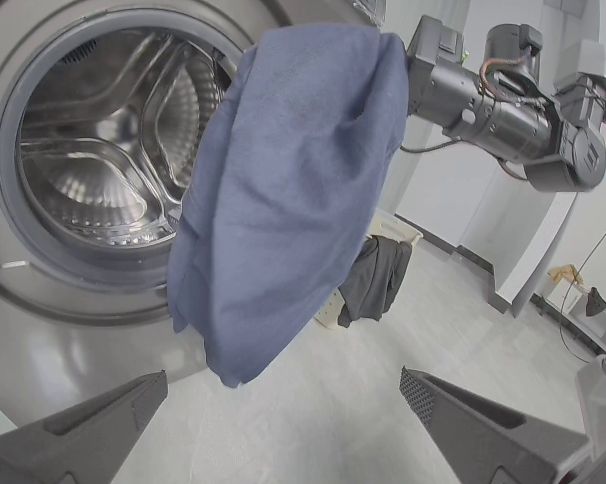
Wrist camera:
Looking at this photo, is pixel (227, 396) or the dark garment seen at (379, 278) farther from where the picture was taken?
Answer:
dark garment seen at (379, 278)
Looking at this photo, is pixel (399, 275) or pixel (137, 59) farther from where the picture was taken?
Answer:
pixel (399, 275)
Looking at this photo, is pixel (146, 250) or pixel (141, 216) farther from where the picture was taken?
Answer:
pixel (141, 216)
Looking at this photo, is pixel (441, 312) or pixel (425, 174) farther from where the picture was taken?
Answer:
pixel (425, 174)
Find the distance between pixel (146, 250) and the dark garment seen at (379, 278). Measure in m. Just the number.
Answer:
0.528
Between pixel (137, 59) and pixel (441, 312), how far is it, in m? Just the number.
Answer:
1.478
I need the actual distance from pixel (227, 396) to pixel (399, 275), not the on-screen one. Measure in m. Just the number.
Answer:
0.593
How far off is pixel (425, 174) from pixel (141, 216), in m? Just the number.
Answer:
2.403
